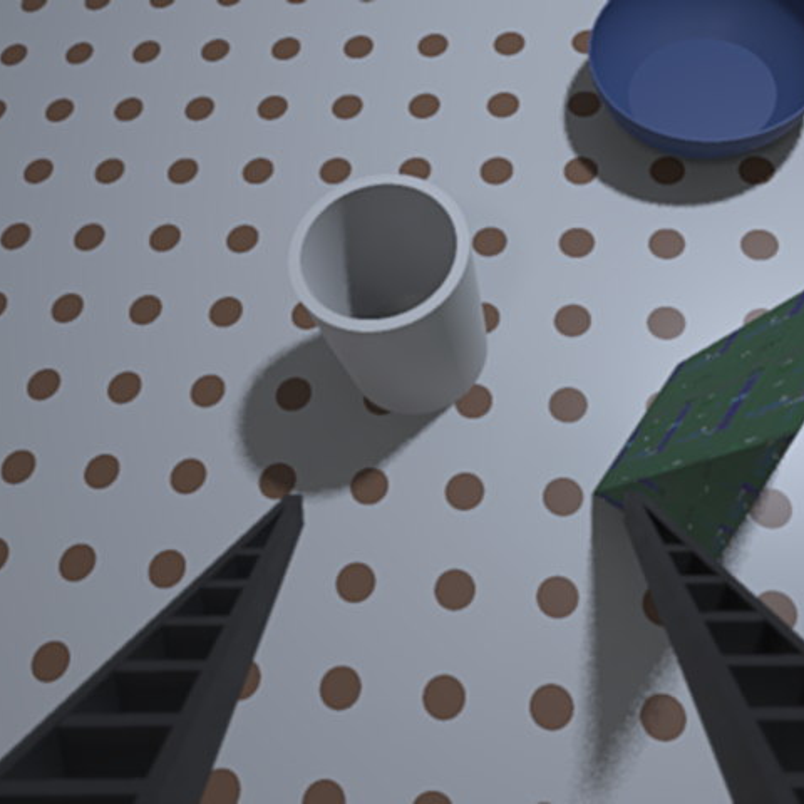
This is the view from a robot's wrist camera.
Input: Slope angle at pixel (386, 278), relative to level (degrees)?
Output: 88 degrees.
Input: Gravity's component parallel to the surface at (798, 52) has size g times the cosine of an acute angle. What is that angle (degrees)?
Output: 39 degrees.
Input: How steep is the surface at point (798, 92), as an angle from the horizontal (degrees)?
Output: 48 degrees.
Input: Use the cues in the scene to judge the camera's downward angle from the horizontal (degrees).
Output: 64 degrees.
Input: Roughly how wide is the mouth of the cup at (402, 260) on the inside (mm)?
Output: 66 mm.
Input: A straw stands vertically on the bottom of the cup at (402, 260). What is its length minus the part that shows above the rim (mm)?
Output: 89 mm.
